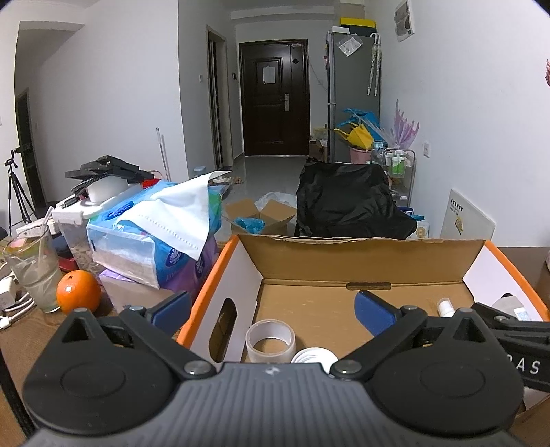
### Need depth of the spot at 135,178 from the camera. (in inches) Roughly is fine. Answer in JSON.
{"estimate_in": 12}

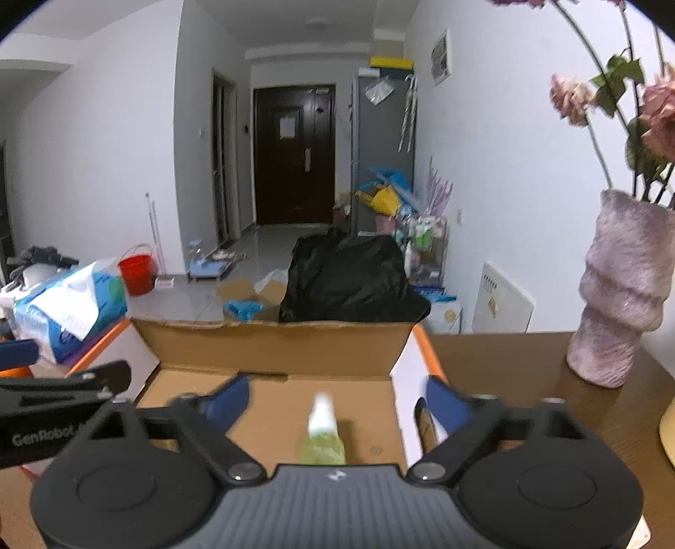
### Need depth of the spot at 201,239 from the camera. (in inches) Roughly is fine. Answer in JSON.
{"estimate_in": 112}

